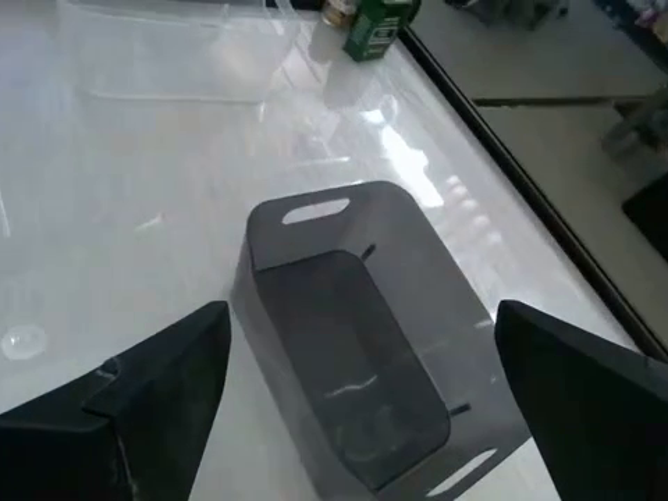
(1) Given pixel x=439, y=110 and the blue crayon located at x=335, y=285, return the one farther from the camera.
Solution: I can't find the blue crayon in this picture.
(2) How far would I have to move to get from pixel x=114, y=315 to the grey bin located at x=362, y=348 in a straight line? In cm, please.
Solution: 18 centimetres
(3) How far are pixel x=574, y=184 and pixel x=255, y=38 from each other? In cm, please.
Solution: 239 centimetres
